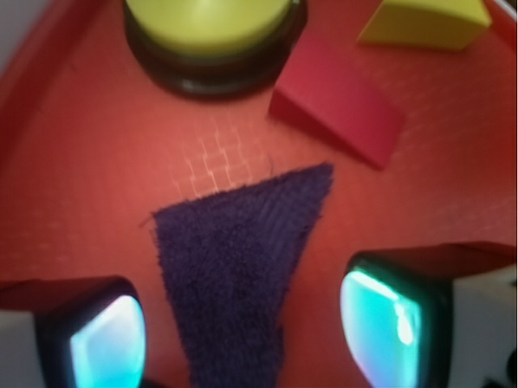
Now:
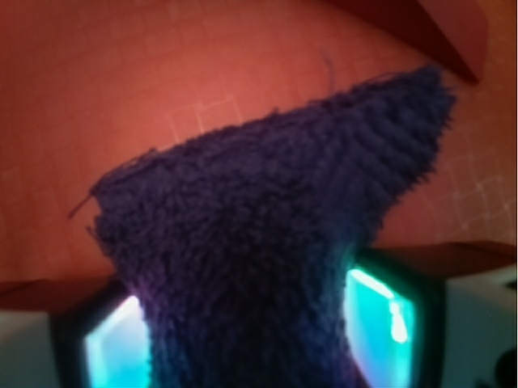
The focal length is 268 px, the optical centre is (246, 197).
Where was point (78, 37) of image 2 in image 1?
[145, 149]
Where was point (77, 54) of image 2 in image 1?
[146, 159]
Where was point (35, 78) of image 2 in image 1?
[120, 171]
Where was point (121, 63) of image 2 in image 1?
[172, 166]
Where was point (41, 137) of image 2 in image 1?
[127, 207]
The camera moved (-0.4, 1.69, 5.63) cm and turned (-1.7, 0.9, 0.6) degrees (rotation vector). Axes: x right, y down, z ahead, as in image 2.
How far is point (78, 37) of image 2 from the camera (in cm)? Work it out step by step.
Same point in image 1: (145, 149)
Lens distortion: too large to triangulate
Estimated depth: about 6.7 cm
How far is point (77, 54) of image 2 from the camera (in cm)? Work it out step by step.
Same point in image 1: (146, 159)
Lens distortion: too large to triangulate
Estimated depth: about 6.6 cm
